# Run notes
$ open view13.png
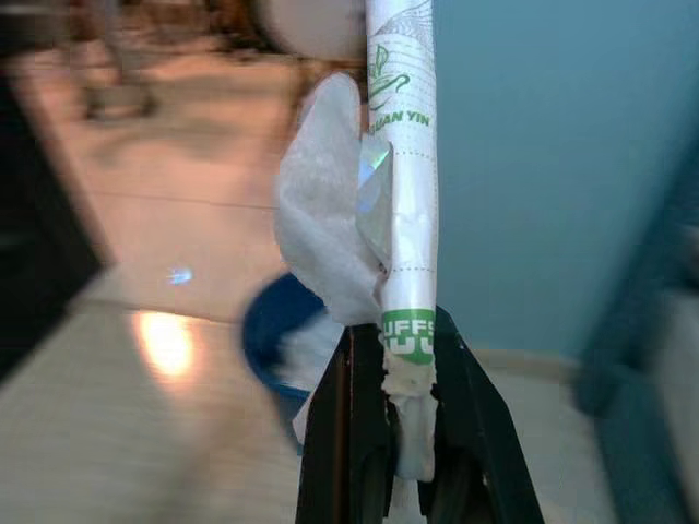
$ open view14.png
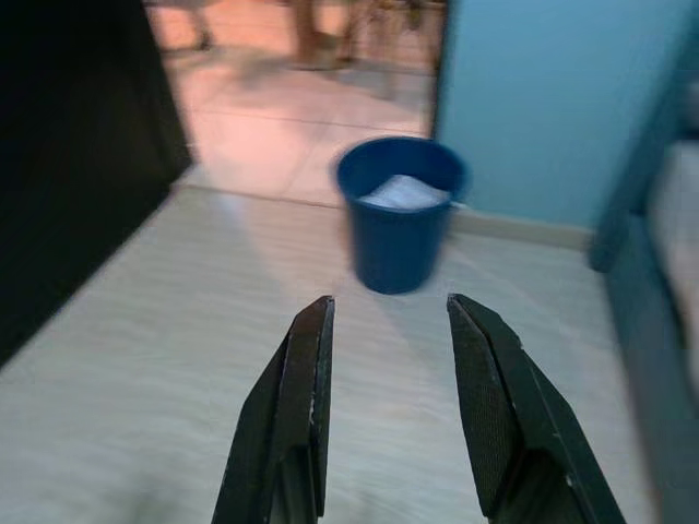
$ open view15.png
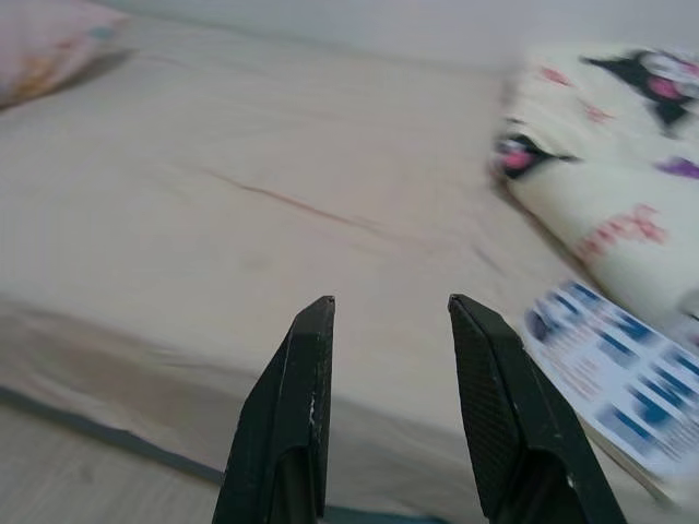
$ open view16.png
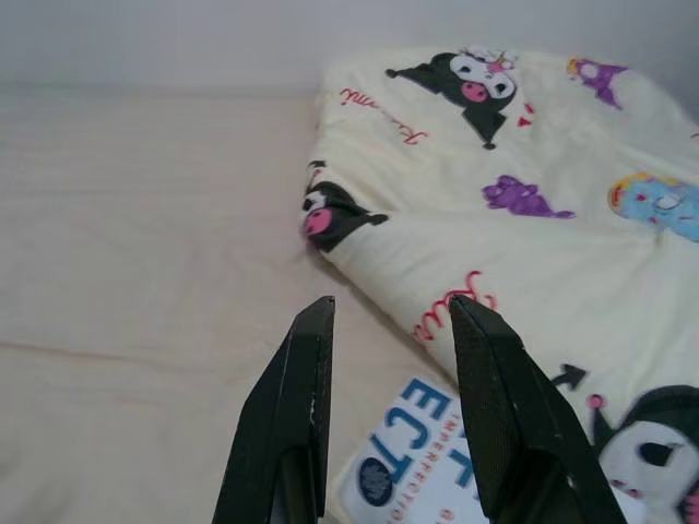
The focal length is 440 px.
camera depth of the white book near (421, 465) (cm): 36
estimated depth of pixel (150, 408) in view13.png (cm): 95
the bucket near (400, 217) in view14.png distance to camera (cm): 85
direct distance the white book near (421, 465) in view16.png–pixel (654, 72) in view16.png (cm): 93
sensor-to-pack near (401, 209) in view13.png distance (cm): 8
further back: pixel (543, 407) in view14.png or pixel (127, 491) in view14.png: pixel (127, 491) in view14.png
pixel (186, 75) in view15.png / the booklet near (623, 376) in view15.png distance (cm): 93
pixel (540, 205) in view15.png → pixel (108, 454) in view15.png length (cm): 85
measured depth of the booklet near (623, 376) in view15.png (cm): 44
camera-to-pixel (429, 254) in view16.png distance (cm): 42
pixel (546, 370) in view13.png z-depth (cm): 95
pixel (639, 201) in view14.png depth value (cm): 92
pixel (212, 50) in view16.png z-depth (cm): 84
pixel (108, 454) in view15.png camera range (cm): 82
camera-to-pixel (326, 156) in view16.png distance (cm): 61
